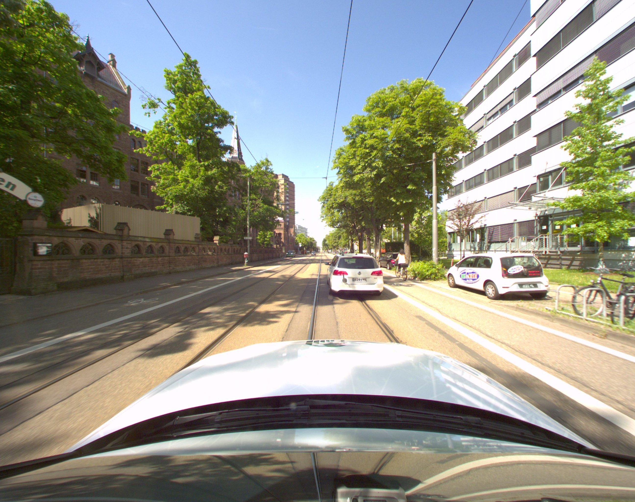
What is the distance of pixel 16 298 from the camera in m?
7.51

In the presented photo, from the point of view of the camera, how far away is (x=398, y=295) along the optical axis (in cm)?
798

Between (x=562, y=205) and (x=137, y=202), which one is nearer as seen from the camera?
(x=562, y=205)

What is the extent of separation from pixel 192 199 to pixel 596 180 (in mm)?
27682

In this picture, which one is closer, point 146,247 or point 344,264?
point 344,264

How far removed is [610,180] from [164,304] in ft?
62.8

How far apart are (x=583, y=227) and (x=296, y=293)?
14522 millimetres

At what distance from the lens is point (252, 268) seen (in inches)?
902

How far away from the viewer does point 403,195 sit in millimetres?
15445

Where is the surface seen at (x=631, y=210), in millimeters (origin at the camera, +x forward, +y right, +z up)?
(12684, 16533, 2059)

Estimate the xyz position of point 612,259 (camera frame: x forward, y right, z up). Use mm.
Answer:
(13554, 16576, -580)

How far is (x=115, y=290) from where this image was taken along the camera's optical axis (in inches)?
367

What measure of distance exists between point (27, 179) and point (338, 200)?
25.9m

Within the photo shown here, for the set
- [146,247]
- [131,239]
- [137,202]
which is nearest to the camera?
[131,239]

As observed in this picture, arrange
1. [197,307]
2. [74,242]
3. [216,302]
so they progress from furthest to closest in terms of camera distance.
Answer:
1. [74,242]
2. [216,302]
3. [197,307]

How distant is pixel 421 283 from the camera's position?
35.1 ft

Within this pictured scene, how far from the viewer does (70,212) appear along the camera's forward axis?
16.7 m

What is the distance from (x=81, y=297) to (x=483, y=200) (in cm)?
3326

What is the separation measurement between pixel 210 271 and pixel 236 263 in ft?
30.5

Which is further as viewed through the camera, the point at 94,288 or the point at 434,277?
the point at 434,277

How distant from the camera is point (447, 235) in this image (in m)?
34.7

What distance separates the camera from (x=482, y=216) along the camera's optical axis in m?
25.3

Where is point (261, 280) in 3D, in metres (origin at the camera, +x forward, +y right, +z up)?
(12.61, -3.23, -1.60)
